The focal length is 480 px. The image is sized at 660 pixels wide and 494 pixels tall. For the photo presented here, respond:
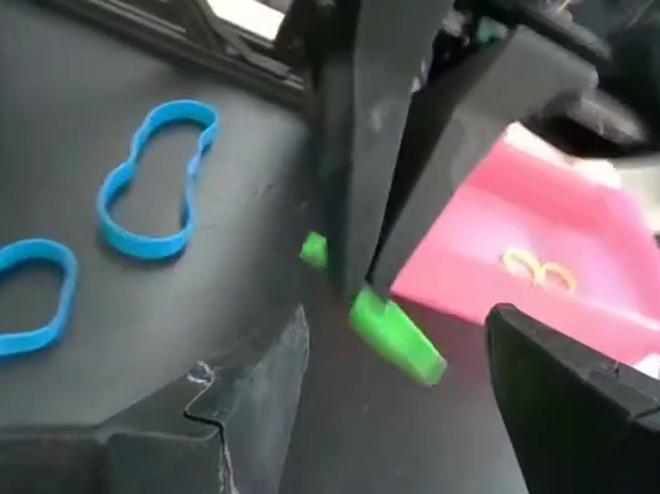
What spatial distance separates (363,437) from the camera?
270 millimetres

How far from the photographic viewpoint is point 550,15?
0.124 metres

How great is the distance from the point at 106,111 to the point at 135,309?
0.594ft

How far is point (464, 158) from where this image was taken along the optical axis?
118 mm

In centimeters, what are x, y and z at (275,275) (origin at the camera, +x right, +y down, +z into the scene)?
(-3.6, 1.9, 32.5)

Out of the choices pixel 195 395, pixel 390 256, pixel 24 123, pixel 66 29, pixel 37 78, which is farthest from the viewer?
pixel 66 29

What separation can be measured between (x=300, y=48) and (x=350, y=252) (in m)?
0.064

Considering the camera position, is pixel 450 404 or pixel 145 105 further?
pixel 145 105

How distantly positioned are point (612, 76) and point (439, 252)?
186 mm

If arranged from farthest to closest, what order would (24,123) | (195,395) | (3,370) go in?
(24,123)
(3,370)
(195,395)

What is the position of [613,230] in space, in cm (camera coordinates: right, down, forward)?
(28.3, -1.7, 45.5)

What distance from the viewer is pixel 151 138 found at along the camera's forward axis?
370 mm

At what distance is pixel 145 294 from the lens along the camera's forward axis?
0.282m

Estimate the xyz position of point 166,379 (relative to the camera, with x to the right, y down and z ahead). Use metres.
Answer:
(-0.086, 0.070, 0.254)

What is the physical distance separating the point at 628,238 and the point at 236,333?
37.4cm

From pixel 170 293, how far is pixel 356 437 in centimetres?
13.8

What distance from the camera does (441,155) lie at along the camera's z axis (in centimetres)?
11.6

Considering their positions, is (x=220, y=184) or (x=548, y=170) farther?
(x=548, y=170)

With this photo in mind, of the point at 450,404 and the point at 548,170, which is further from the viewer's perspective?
the point at 548,170

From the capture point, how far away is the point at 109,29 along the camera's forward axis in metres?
0.447

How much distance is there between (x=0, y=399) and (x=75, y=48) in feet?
1.016

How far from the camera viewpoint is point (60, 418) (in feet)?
0.741

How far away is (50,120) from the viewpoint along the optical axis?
0.347 m
